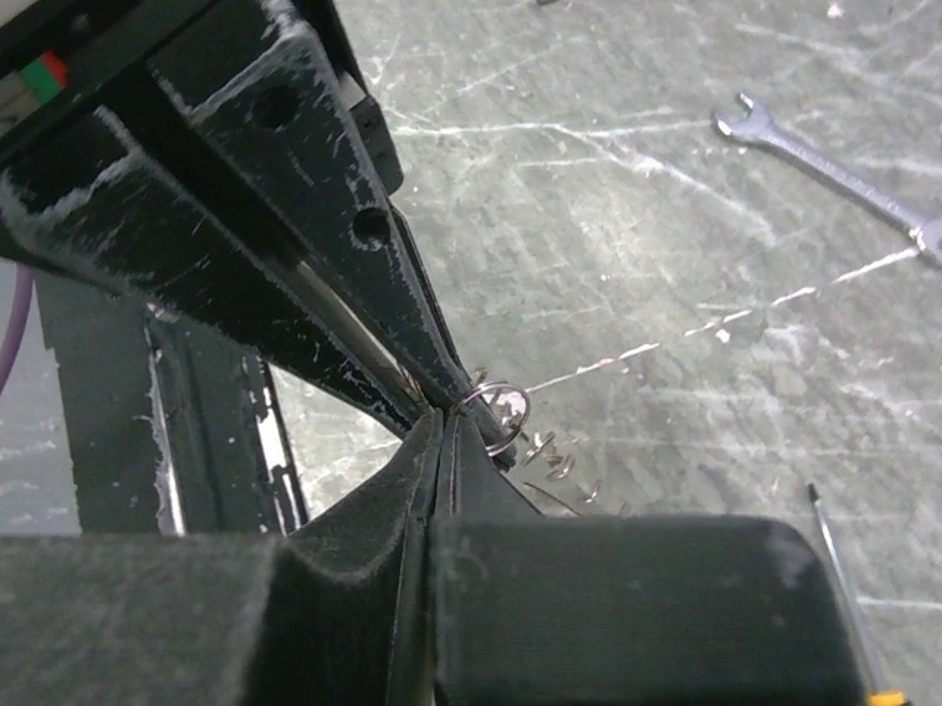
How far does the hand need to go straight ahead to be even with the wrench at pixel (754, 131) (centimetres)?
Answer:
28.8 cm
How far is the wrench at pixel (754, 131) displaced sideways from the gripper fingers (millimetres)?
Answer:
Right by 184 mm
